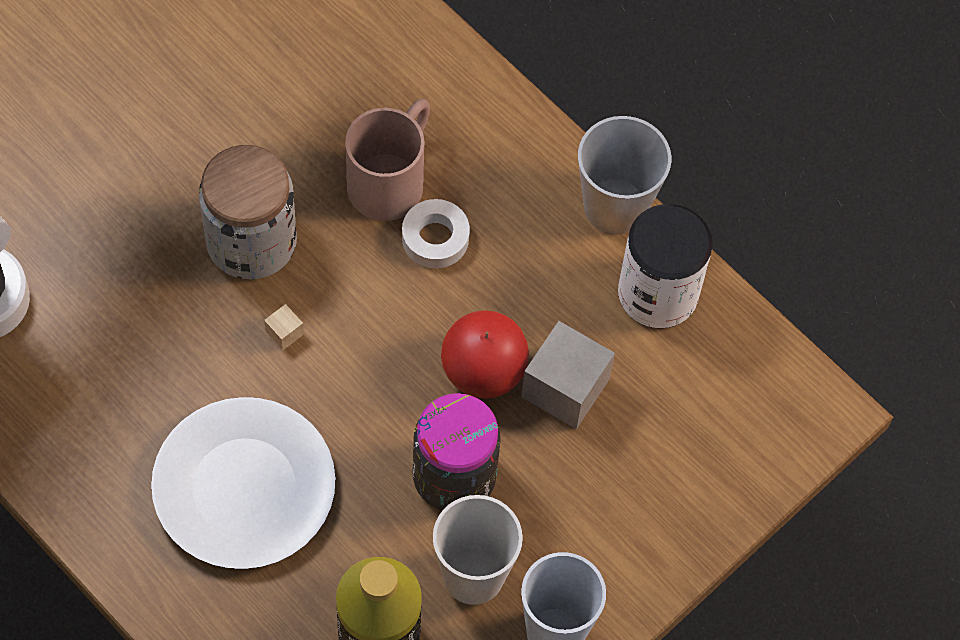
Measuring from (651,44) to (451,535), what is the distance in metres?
1.146

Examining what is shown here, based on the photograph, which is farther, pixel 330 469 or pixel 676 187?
pixel 676 187

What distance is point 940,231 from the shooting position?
2.938 meters

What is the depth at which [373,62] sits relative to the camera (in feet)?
7.542

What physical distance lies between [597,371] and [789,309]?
825mm

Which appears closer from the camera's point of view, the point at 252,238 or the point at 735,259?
the point at 252,238

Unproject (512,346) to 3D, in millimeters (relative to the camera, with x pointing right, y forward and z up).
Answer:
(28, 2106, -23)

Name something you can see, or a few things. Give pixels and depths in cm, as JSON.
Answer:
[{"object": "cup", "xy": [621, 171], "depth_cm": 223.9}]

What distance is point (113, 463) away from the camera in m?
2.117

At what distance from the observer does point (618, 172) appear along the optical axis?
2241 millimetres

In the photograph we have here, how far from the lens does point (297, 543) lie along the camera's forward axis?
207.7 cm

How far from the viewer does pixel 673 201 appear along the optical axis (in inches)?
115.84

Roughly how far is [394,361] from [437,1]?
383 mm

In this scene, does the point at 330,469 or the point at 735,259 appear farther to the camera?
the point at 735,259

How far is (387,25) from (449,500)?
1.653 feet

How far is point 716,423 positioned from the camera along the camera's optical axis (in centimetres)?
215.4

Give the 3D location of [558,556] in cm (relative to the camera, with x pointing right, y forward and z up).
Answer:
(6.4, 197.9, -19.4)

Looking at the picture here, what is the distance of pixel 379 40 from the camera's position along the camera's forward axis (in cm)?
230.9
